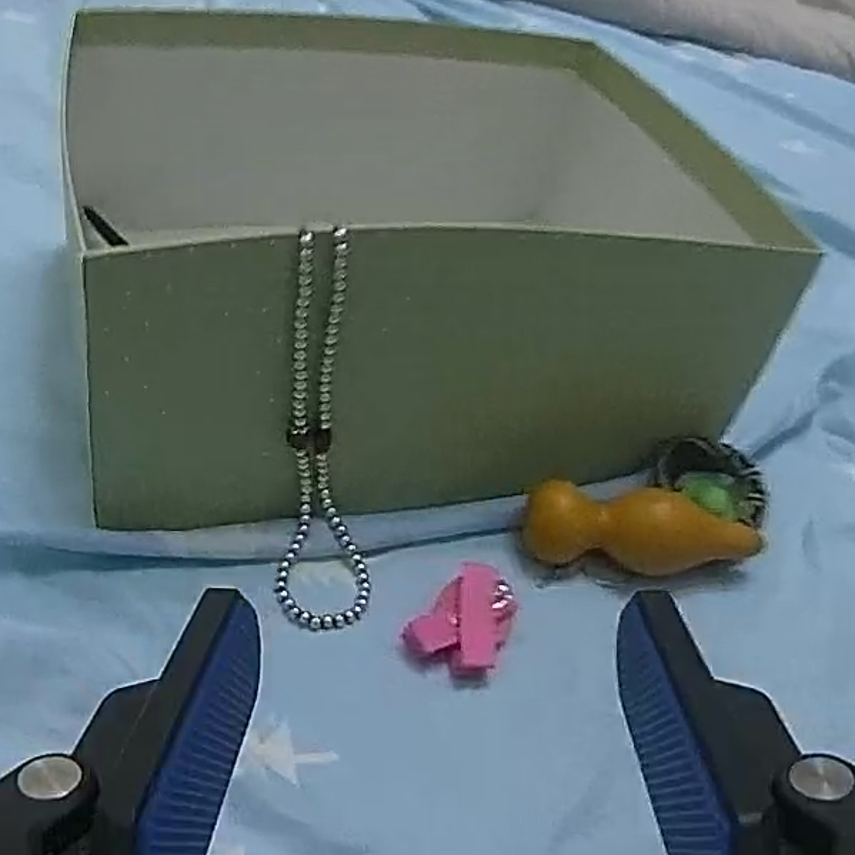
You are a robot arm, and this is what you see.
Find the open sage-green cardboard box. Give the pixel, then the depth in cm. Don't guess: give NOT_FOUND if it isn't shown.
(458, 378), 26.6 cm

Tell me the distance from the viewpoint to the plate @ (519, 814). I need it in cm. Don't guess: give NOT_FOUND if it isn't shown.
NOT_FOUND

Is a small pink hair clip in the frame? Write 1 for yes and 0 for no.
1

